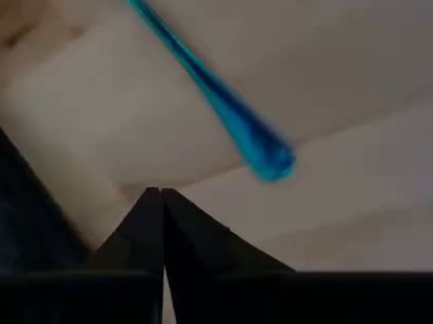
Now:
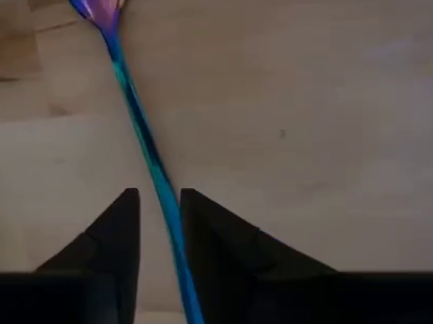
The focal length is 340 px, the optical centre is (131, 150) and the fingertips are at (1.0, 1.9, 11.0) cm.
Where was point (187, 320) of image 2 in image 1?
[251, 170]
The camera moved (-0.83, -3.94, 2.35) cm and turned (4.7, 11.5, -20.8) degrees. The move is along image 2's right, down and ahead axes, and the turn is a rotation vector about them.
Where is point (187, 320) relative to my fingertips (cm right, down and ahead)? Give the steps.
Same point in image 1: (251, 170)
Lens distortion: small
Corrected for the turn = (251, 170) rotated by (-4.7, -11.5, 20.8) degrees = (162, 224)
Parallax in y = 224 − 320 = -96 px
Pixels from centre = 224 − 150 = 74 px
Depth = (focal length × move down − pixels from centre × move ahead) ÷ parallax = (340 × (-3.94) − 74 × 2.35) ÷ (-96) = (-1339.6 − 173.9) ÷ (-96) = -1513.5 ÷ (-96) = 15.8 cm
Right of the camera = (x − centre x) × depth ÷ focal length = (187 − 131) × 15.8 ÷ 340 = 2.6 cm
Down from the camera = (y − centre y) × depth ÷ focal length = (320 − 150) × 15.8 ÷ 340 = 7.9 cm
Offset = (right, down, depth) − fingertips = (2.6, 7.9, 15.8) − (1.0, 1.9, 11.0) = (1.6, 6.0, 4.8) cm
If I closed now, would that point be between the fingertips? no
